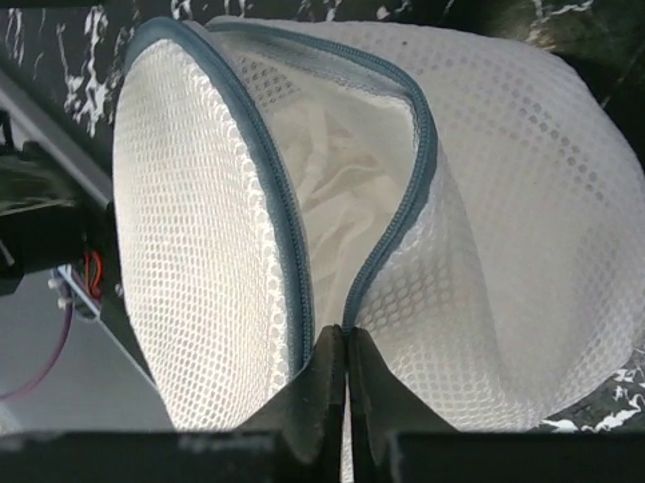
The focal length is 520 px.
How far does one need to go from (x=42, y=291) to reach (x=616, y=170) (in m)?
0.582

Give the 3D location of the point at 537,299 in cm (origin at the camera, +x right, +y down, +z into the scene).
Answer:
(7.2, 1.9, 17.0)

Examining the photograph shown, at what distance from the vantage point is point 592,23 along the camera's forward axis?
7.94 inches

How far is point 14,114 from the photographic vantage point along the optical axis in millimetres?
528

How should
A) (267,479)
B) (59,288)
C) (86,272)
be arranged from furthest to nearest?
(59,288) > (86,272) > (267,479)

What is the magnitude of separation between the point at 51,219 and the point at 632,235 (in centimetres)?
42.4

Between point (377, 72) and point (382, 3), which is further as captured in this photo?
point (382, 3)

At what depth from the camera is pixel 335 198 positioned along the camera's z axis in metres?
0.204

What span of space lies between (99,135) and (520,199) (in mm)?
381

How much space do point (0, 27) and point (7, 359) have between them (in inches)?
16.73

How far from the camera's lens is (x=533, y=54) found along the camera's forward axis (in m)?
0.183

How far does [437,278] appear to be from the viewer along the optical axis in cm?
14.1

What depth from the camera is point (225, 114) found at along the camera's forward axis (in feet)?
0.439

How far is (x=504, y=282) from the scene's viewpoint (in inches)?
6.45

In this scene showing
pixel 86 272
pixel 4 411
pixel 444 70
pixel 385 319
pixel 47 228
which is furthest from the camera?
pixel 4 411

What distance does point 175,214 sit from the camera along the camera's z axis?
19.7cm

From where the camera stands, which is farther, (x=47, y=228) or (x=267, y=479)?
(x=47, y=228)

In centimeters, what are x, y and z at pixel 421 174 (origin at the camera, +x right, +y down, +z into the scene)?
(2.5, -1.7, 13.0)

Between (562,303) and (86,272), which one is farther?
(86,272)

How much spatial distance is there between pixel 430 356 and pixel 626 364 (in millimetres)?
125

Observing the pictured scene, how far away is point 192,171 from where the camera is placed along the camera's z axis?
0.175 meters

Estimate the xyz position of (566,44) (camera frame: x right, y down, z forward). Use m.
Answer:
(0.099, -0.080, 0.209)

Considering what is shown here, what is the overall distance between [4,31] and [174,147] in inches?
17.37
